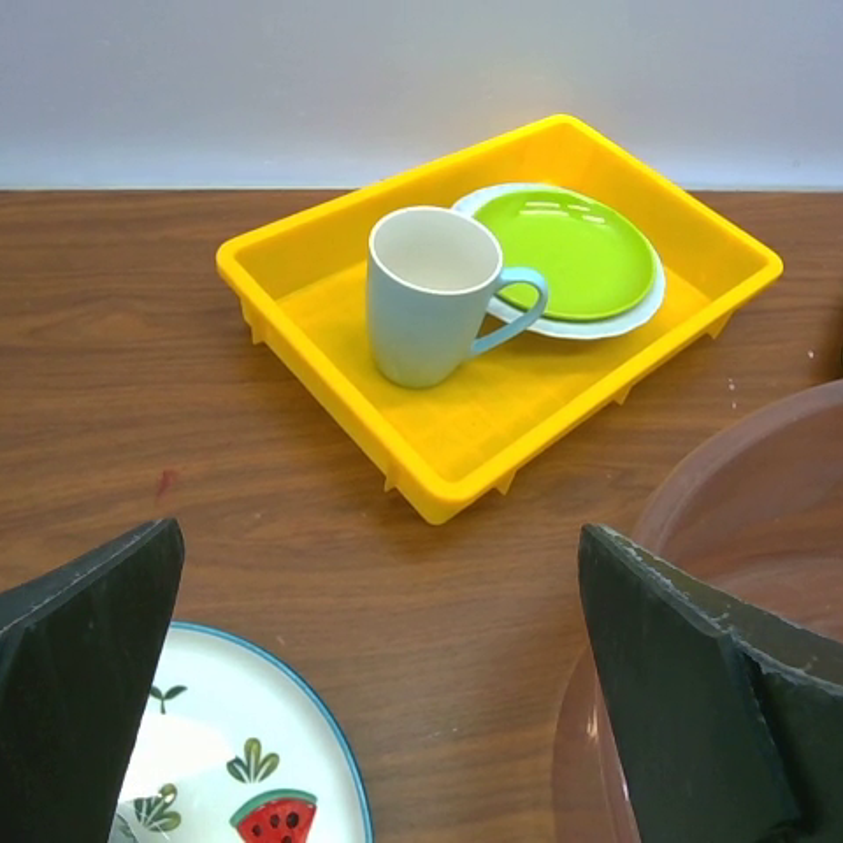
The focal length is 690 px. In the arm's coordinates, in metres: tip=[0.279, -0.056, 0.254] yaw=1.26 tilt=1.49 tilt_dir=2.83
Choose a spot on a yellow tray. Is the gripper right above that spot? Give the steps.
Yellow tray: at (448, 443)
Where the gripper would land: (343, 742)
Offset right in the image ≈ 0.061 m
Offset up in the image ≈ 0.202 m
Image right, in the arm's axes = (cos(yaw), sin(yaw)) = (cos(1.26), sin(1.26)) = (0.306, 0.952)
Image up, in the arm's axes = (-sin(yaw), cos(yaw)) = (-0.952, 0.306)
Move = offset right * image right + offset up * image up = 0.061 * (0.306, 0.952) + 0.202 * (-0.952, 0.306) = (-0.174, 0.120) m
New position = tip + move = (0.279, -0.056) + (-0.174, 0.120) = (0.105, 0.064) m
Distance to move = sqrt((-0.174)^2 + 0.120^2) = 0.211 m
Lined up (within 0.02 m)? 0.211 >= 0.02, so no
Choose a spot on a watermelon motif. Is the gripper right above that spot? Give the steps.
Watermelon motif: at (281, 815)
Where the gripper would land: (343, 742)
Offset right in the image ≈ -0.024 m
Offset up in the image ≈ -0.028 m
Image right, in the arm's axes = (cos(yaw), sin(yaw)) = (cos(1.26), sin(1.26)) = (0.306, 0.952)
Image up, in the arm's axes = (-sin(yaw), cos(yaw)) = (-0.952, 0.306)
Move = offset right * image right + offset up * image up = -0.024 * (0.306, 0.952) + (-0.028) * (-0.952, 0.306) = (0.019, -0.031) m
New position = tip + move = (0.279, -0.056) + (0.019, -0.031) = (0.298, -0.087) m
Distance to move = sqrt(0.019^2 + (-0.031)^2) = 0.036 m
Lined up (within 0.02 m)? 0.036 >= 0.02, so no
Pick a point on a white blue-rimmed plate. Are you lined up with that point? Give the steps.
White blue-rimmed plate: at (253, 759)
Where the gripper would land: (343, 742)
Offset right in the image ≈ -0.039 m
Offset up in the image ≈ -0.006 m
Image right, in the arm's axes = (cos(yaw), sin(yaw)) = (cos(1.26), sin(1.26)) = (0.306, 0.952)
Image up, in the arm's axes = (-sin(yaw), cos(yaw)) = (-0.952, 0.306)
Move = offset right * image right + offset up * image up = -0.039 * (0.306, 0.952) + (-0.006) * (-0.952, 0.306) = (-0.006, -0.039) m
New position = tip + move = (0.279, -0.056) + (-0.006, -0.039) = (0.273, -0.095) m
Distance to move = sqrt((-0.006)^2 + (-0.039)^2) = 0.039 m
Lined up (within 0.02 m)? 0.039 >= 0.02, so no
